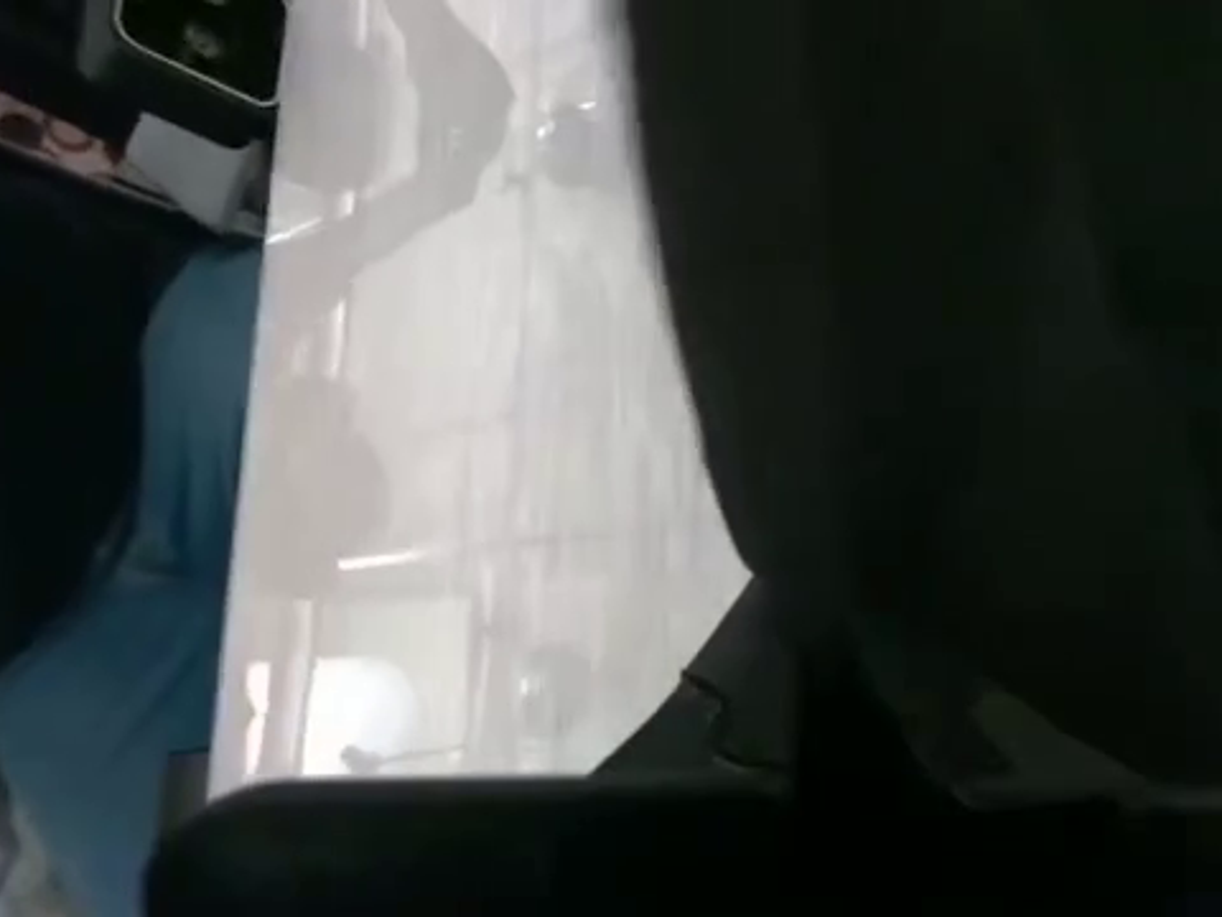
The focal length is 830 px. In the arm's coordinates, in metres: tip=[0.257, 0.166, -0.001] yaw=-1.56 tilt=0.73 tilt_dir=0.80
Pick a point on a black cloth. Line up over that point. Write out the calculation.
Black cloth: pixel (1006, 306)
Where the gripper would land: (884, 597)
Error right in the picture ≈ 0.020 m
Error up in the picture ≈ 0.044 m
Picture right, in the arm's axes = (cos(yaw), sin(yaw)) = (cos(-1.56), sin(-1.56)) = (0.011, -1.000)
Picture up, in the arm's axes = (-sin(yaw), cos(yaw)) = (1.000, 0.011)
Move = error right × picture right + error up × picture up = 0.020 × (0.011, -1.000) + 0.044 × (1.000, 0.011) = (0.044, -0.020) m
Target = tip + move = (0.257, 0.166) + (0.044, -0.020) = (0.301, 0.146) m
Distance to move = √(0.044² + (-0.020)²) = 0.048 m
Lined up to begin with (within 0.02 m)? 0.048 ≥ 0.02, so no
